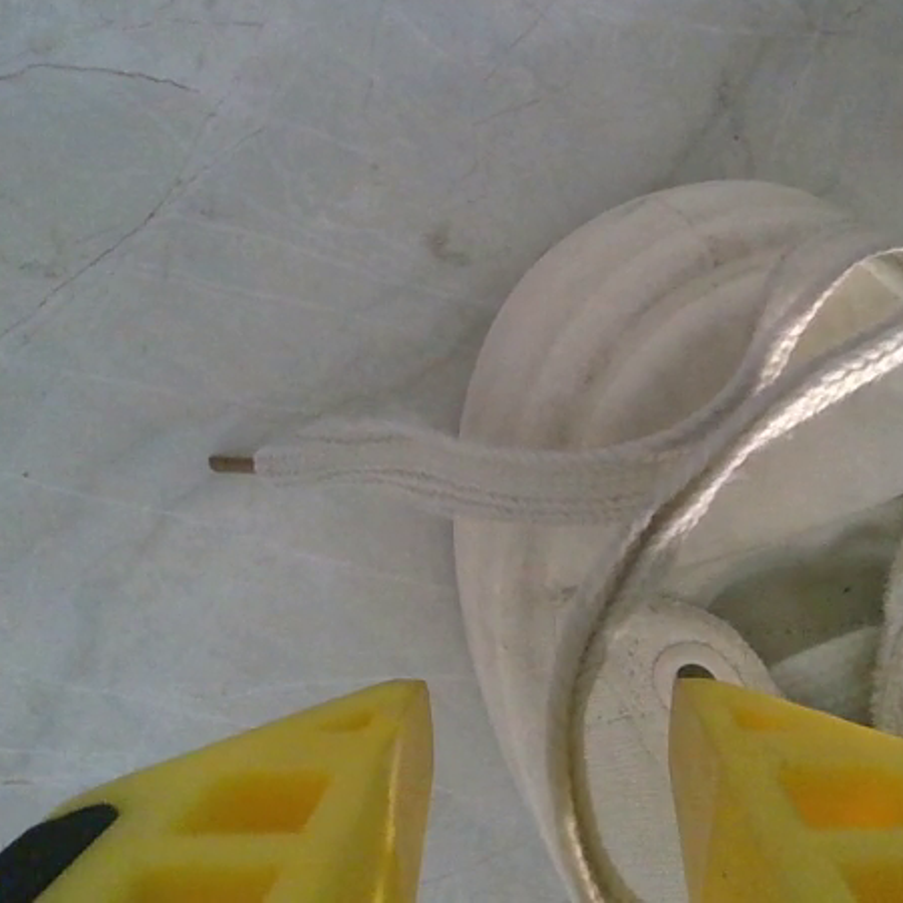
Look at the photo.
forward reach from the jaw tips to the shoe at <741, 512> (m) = 0.026
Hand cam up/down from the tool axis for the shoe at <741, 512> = up
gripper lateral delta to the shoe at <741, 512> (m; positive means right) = +0.027
